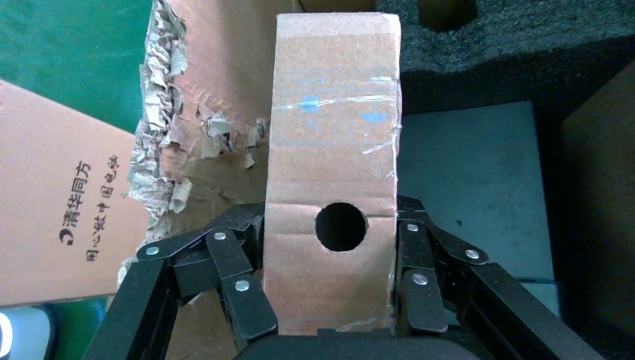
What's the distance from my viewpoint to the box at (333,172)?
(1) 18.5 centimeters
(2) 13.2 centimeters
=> 2
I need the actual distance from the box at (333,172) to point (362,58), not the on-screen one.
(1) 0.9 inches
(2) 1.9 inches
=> 2
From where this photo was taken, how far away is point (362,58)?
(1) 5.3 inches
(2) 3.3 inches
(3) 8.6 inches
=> 1
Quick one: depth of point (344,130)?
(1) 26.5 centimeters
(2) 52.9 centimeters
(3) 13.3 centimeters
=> 3
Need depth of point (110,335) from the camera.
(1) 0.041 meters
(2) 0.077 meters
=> 2
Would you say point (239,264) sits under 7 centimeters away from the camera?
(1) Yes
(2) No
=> 2
